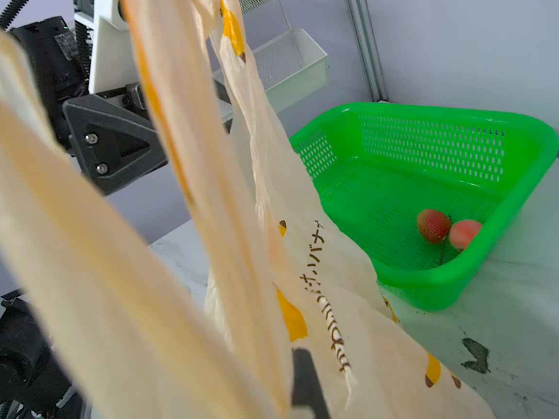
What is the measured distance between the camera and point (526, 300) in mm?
330

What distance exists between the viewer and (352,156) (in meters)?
0.613

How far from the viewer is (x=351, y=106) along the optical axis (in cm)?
57.5

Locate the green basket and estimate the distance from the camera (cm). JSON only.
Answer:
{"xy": [430, 114], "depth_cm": 45.8}

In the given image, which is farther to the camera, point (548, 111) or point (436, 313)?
point (548, 111)

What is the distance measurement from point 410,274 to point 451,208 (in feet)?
0.652

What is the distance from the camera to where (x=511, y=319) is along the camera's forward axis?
1.064 feet

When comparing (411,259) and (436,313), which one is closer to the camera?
(436,313)

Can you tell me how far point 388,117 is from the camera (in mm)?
521

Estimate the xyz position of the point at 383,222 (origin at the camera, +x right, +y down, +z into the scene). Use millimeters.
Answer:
(152, 16, 478)

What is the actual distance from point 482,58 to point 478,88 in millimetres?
51

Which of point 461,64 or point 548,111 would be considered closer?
point 548,111

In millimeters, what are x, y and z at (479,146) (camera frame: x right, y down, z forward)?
(266, -79, 421)

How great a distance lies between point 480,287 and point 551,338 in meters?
0.071

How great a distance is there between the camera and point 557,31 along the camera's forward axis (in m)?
0.370

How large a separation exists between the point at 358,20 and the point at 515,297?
596 mm

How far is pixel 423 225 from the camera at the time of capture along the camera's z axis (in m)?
0.404

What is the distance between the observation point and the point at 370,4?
659mm
